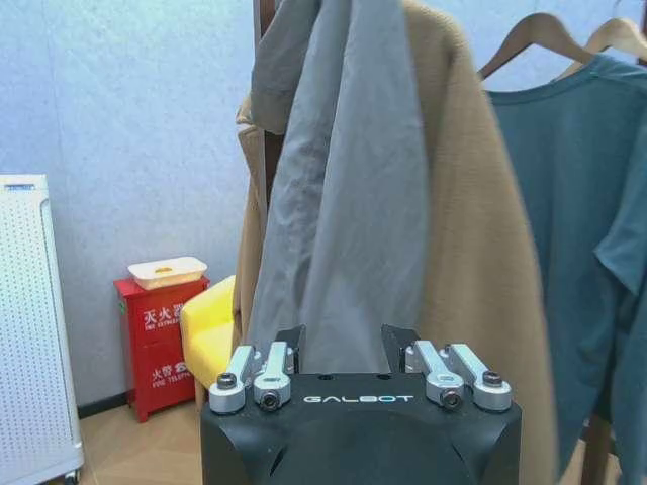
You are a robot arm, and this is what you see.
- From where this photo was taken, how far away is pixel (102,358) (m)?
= 1.69
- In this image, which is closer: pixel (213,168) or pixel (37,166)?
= pixel (37,166)
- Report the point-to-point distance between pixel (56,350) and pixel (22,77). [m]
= 0.95
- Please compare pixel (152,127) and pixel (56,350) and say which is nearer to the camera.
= pixel (56,350)
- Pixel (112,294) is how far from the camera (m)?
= 1.67
